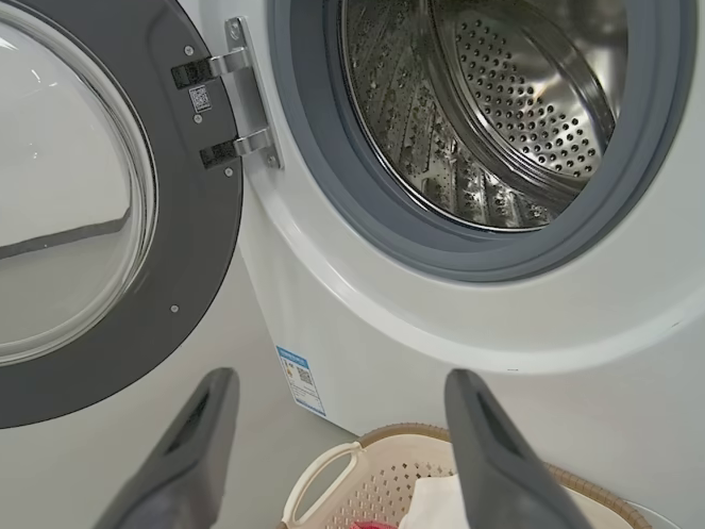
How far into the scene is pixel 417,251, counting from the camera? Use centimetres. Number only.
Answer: 50.4
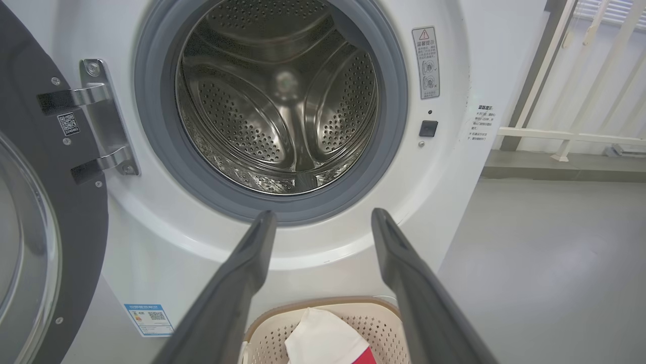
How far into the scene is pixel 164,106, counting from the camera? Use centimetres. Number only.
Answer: 31.0
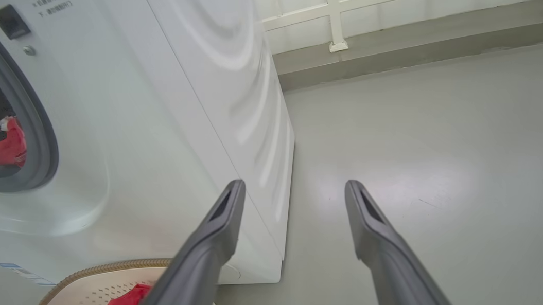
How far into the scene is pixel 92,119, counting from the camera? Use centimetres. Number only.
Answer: 23.8
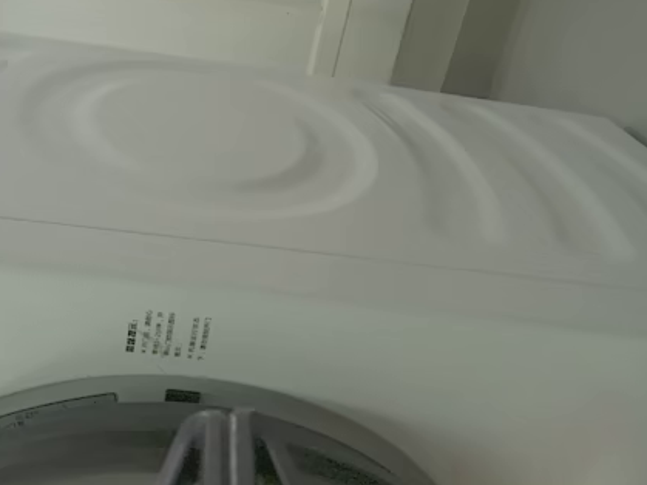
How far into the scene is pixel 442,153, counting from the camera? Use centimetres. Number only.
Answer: 69.6
